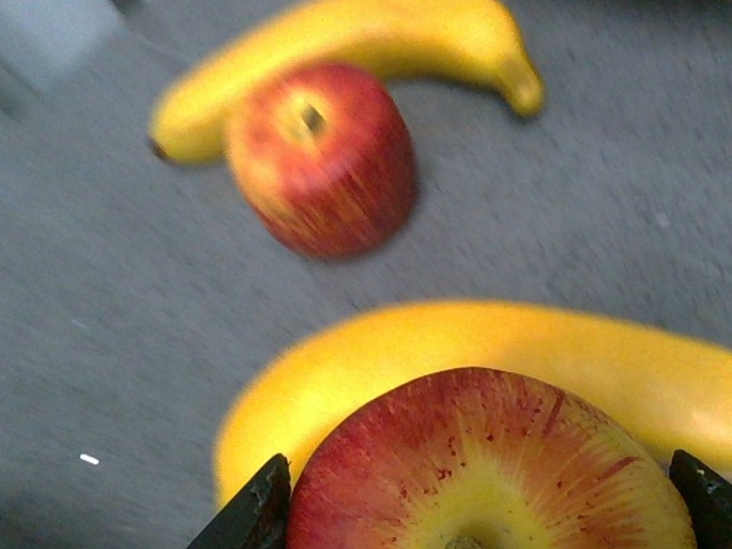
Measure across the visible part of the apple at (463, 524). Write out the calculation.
True size ≈ 5.5 cm
Opposite edges: (288, 524), (690, 524)
Size in pixels = 690 - 288 = 402 px
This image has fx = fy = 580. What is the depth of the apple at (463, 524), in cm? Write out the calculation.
Depth = focal length · true size / size in pixels = 580 · 5.5 / 402 = 7.9 cm
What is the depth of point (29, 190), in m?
0.35
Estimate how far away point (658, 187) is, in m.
0.22
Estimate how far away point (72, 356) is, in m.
0.27
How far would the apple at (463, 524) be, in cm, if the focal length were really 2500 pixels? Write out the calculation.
Depth = focal length · true size / size in pixels = 2500 · 5.5 / 402 = 34.2 cm
